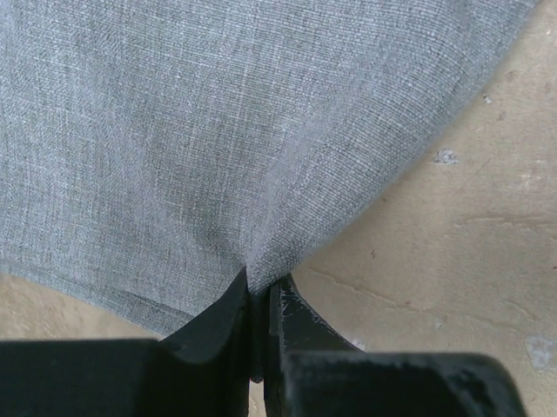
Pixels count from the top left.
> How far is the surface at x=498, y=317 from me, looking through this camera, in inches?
It's about 5.4 in away.
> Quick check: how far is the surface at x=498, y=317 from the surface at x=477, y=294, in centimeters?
roughly 1.2 cm
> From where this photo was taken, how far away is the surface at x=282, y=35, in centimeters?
Around 12.9 cm.
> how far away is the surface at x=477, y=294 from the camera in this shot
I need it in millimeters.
Around 137 mm.
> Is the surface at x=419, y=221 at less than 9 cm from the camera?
Nope
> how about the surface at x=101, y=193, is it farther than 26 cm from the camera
Nope
